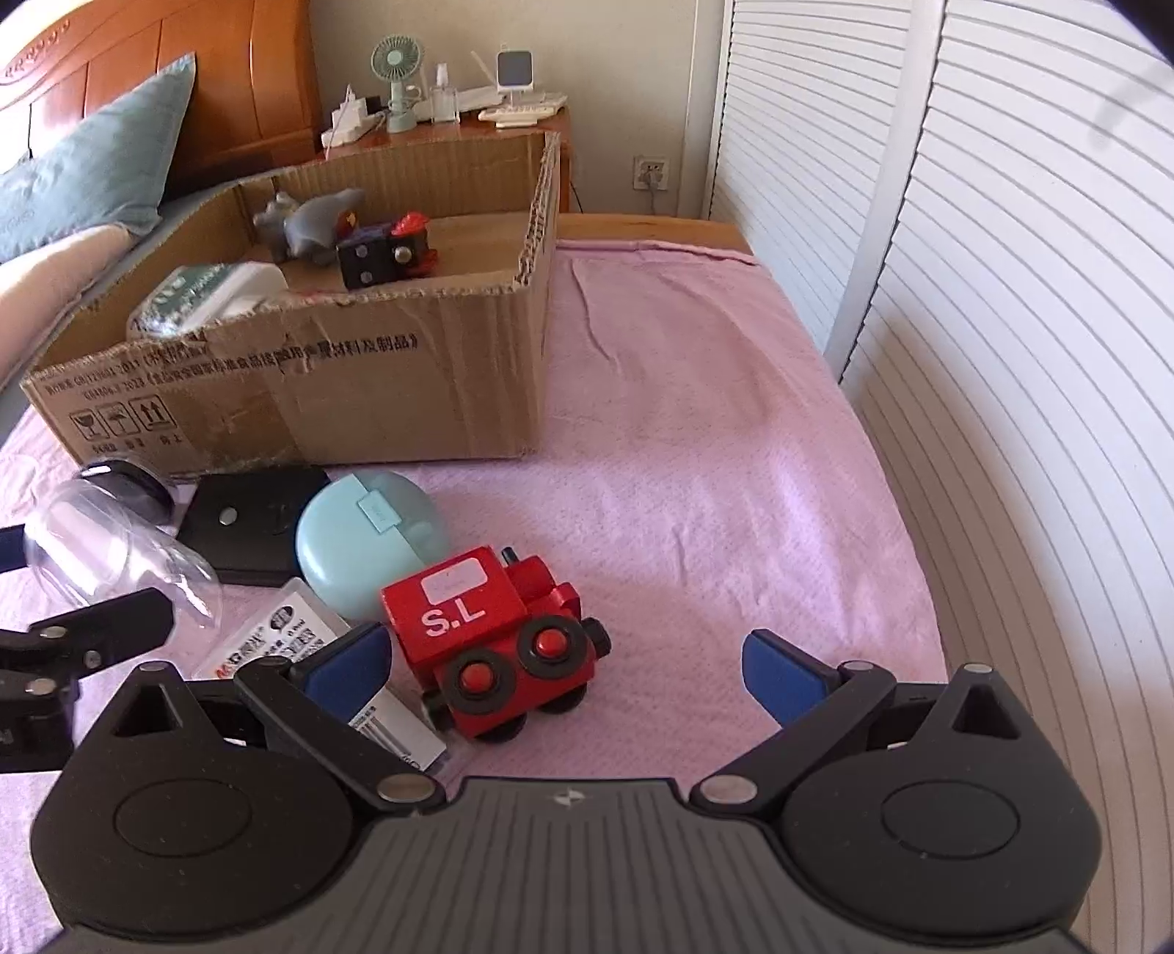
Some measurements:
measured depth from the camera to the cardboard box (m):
0.173
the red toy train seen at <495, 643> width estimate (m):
0.049
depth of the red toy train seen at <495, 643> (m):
0.142
